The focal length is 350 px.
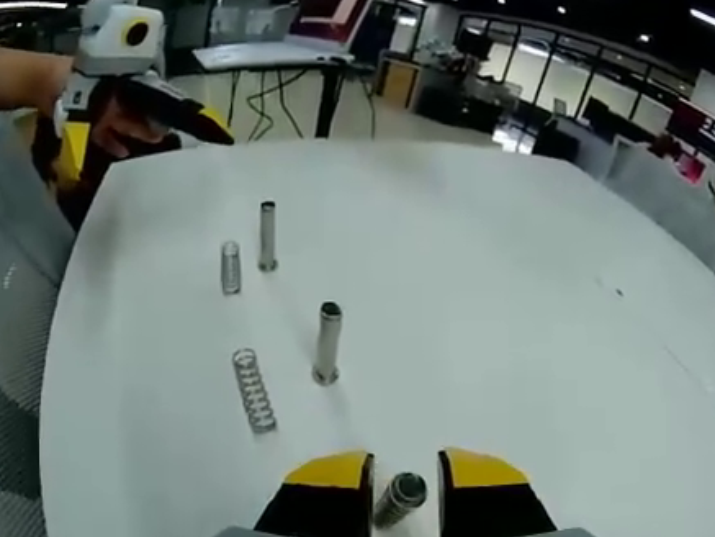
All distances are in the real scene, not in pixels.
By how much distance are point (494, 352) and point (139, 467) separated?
25.7cm

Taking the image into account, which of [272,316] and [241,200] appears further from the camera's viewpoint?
[241,200]

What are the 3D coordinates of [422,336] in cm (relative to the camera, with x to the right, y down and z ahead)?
(4.9, 5.0, 25.1)

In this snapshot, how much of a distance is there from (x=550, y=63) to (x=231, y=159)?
557.3 cm

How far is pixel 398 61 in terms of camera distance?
4.095 metres

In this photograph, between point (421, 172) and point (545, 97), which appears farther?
point (545, 97)

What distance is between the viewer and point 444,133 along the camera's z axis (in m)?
3.905

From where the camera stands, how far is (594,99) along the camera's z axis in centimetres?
349.9

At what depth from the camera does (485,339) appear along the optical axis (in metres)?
0.257

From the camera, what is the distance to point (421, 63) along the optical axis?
4073 mm

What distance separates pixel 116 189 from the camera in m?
0.382

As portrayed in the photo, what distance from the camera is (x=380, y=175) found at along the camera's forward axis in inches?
19.60

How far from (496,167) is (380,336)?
1.876 ft

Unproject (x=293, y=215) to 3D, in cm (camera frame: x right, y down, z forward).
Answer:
(-6.9, -5.8, 36.7)

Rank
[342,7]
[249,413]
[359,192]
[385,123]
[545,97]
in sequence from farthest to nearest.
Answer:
[545,97] > [385,123] > [342,7] > [359,192] > [249,413]

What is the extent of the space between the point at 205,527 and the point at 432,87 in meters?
4.885

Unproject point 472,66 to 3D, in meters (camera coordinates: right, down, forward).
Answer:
(1.473, -2.831, 4.002)

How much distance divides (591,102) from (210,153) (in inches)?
193.50

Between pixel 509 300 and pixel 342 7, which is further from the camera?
pixel 342 7

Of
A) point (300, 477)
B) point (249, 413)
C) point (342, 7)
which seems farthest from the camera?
point (342, 7)

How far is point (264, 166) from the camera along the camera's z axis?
47.2 cm

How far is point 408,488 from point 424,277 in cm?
21.8

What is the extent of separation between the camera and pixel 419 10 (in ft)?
14.724
